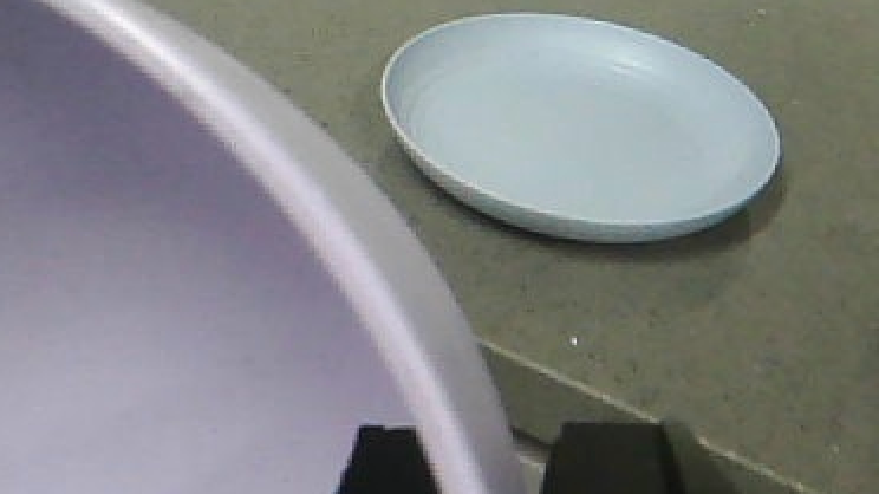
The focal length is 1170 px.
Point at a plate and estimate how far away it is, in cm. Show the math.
Location: (575, 128)
Endpoints: (382, 93), (775, 164)
Apparent span = √((775 - 382)² + (164 - 93)²) = 399 px
Actual span ≈ 21.7 cm
Depth = focal length × actual span / apparent span = 1170 × 21.7 / 399 = 63.6 cm
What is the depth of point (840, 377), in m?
0.539
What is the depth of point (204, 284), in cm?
14.1
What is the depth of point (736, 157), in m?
0.660
